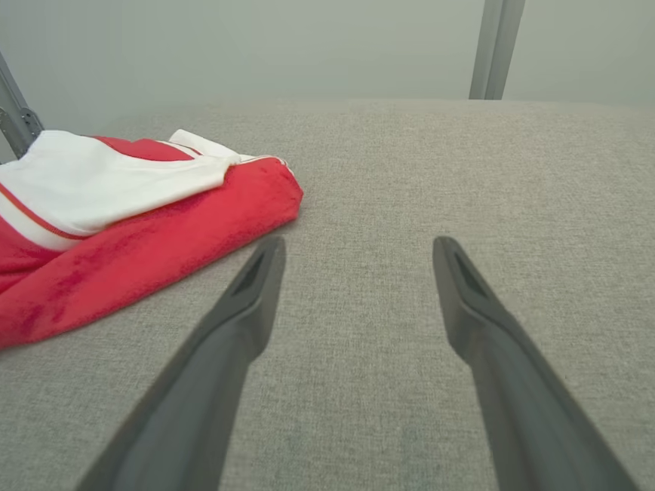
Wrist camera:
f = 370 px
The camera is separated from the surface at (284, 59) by 702 millimetres.
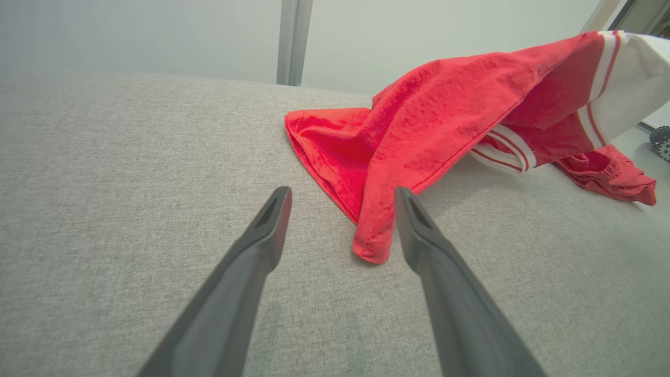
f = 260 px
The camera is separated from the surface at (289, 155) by 248 millimetres.
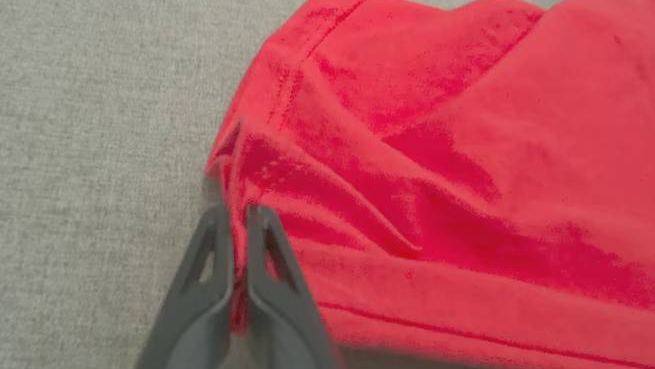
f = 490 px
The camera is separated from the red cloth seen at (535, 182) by 186 millimetres.
